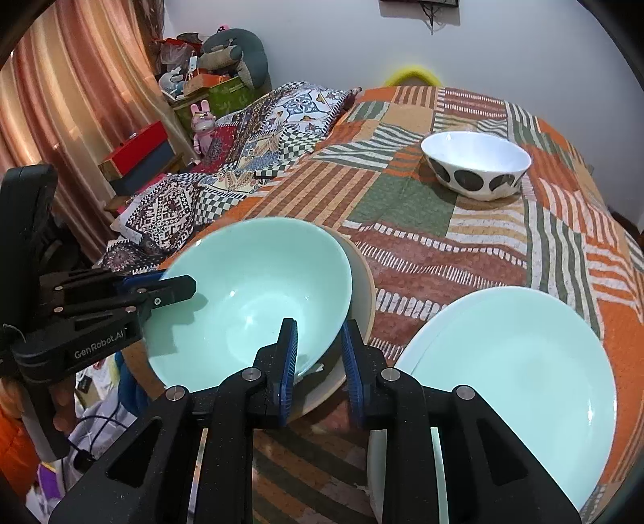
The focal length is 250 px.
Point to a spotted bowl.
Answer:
(475,165)

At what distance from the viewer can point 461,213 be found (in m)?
0.227

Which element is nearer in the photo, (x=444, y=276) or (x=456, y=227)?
(x=444, y=276)

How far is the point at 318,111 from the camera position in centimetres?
58.7

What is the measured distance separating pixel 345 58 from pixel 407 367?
1.548 metres

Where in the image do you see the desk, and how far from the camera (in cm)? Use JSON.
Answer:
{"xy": [463, 246], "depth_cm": 19.4}

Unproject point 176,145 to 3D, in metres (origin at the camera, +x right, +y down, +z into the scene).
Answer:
(-0.903, -0.797, 1.292)

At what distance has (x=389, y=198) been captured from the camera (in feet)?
0.882

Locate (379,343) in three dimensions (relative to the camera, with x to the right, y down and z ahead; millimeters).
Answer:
(45, 53, 164)

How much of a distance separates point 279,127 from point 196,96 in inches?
38.20

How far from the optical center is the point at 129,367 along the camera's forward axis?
0.622 ft

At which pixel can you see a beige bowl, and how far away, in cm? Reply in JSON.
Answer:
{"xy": [360, 289], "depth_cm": 14.6}

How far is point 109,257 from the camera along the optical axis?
1.512ft

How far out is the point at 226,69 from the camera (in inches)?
43.95

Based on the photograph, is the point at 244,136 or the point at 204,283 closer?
the point at 204,283

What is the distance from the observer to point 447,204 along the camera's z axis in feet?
0.789

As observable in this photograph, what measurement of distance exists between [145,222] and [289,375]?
0.680 meters

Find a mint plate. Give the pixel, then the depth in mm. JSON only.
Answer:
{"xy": [519, 362], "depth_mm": 116}

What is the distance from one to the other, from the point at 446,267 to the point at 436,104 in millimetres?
577

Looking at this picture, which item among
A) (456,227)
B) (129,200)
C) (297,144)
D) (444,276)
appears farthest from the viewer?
(129,200)

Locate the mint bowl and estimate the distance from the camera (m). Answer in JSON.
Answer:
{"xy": [254, 294], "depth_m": 0.196}

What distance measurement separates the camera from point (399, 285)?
0.188m
